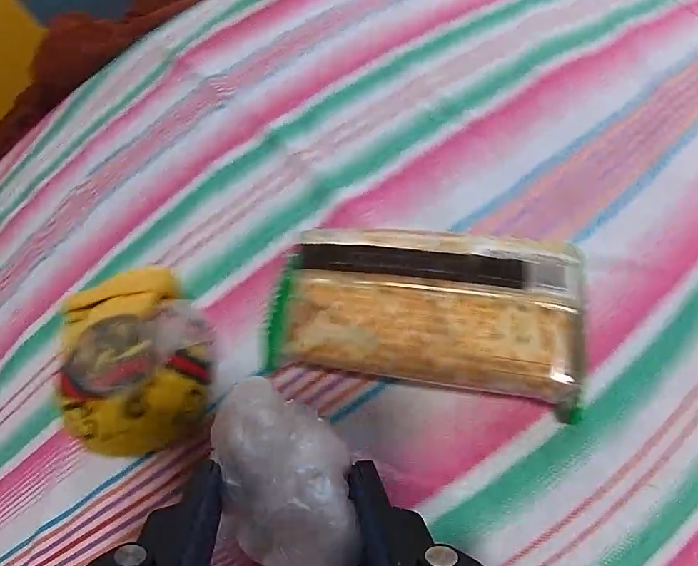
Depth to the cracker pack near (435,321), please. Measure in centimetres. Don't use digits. thirteen centimetres
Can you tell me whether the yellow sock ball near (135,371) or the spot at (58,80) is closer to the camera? the yellow sock ball near (135,371)
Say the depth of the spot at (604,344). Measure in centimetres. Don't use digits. thirteen centimetres
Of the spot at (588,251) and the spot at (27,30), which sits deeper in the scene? the spot at (27,30)
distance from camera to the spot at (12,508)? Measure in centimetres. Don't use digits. fifteen centimetres
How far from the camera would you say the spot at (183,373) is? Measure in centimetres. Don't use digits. fourteen centimetres
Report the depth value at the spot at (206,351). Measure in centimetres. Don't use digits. fifteen centimetres
